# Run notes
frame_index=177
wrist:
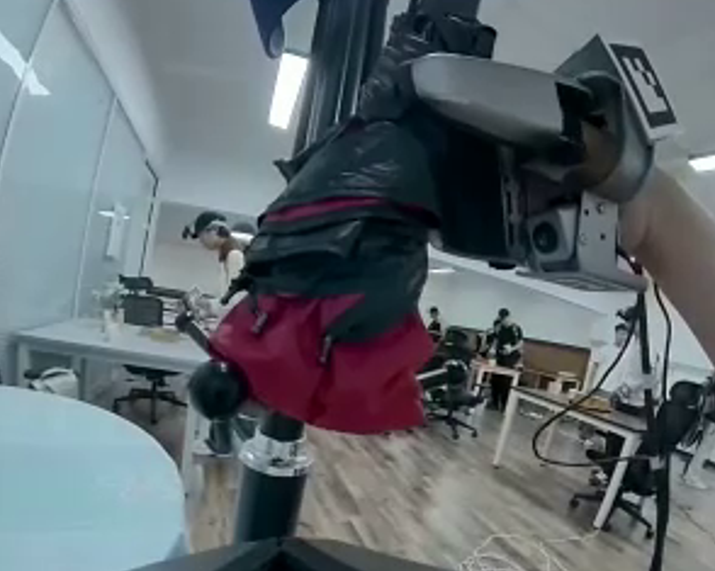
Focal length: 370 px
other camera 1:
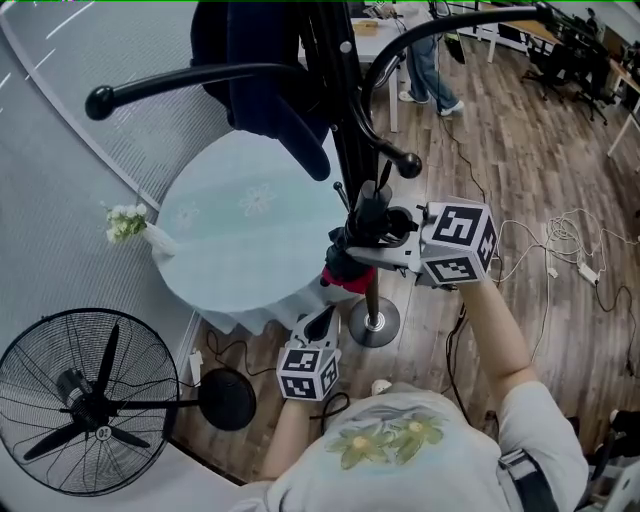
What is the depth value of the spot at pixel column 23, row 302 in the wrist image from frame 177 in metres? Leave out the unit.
1.4
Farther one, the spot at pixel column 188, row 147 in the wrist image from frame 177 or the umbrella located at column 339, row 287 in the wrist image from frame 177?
spot at pixel column 188, row 147 in the wrist image from frame 177
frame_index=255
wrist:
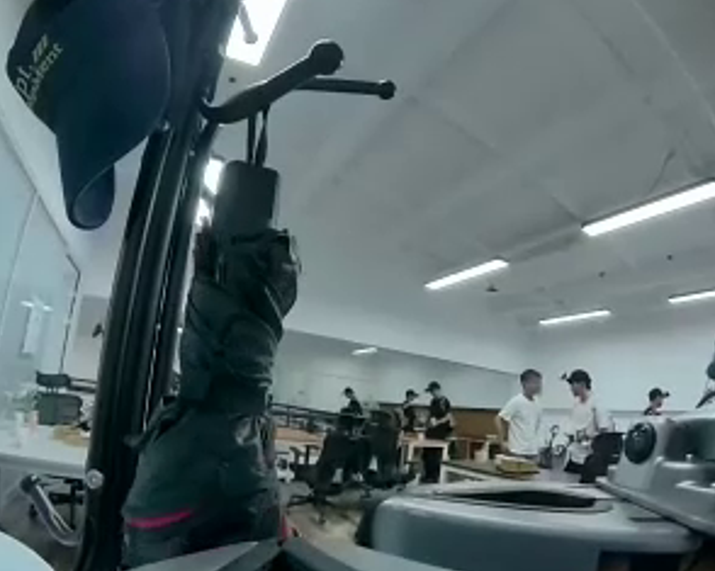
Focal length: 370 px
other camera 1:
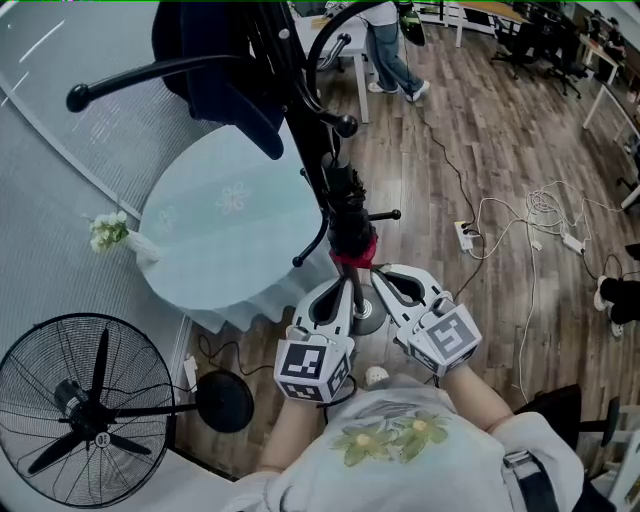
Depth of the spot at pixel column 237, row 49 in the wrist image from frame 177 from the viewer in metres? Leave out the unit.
2.7
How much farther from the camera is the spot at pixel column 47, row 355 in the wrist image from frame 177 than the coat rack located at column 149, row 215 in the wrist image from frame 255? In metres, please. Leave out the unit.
1.2
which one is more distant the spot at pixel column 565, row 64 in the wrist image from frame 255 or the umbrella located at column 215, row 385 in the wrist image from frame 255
spot at pixel column 565, row 64 in the wrist image from frame 255
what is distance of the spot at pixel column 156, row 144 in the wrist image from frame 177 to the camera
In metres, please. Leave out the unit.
3.3
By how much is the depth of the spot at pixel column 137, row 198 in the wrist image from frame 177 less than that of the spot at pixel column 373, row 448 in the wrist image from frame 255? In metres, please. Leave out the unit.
0.6
